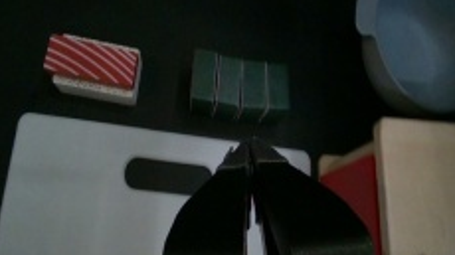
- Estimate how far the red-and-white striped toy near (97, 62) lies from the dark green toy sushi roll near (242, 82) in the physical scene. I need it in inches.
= 5.0
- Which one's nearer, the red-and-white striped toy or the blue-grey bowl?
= red-and-white striped toy
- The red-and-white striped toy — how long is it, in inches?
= 3.1
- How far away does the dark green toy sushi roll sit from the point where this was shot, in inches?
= 11.0
